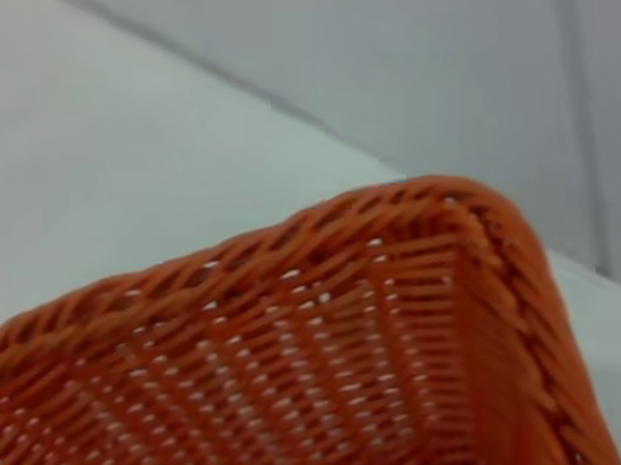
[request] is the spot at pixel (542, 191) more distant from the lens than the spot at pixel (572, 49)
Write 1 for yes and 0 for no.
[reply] 1
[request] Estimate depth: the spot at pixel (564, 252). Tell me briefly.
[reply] About 15.7in from the camera.
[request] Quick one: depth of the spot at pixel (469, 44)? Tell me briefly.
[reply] Approximately 14.0in.
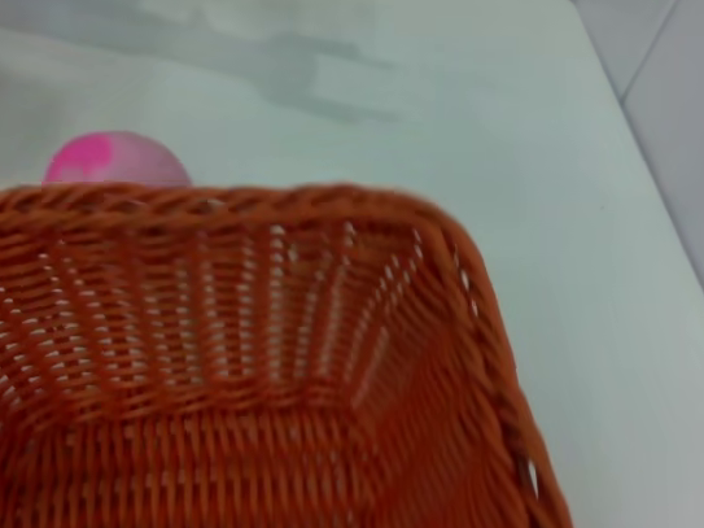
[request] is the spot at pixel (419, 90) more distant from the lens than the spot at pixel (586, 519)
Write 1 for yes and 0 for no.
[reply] 1
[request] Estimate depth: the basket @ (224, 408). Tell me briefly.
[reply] About 13.0in from the camera.
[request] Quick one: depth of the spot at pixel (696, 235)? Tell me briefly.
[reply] Approximately 18.6in.
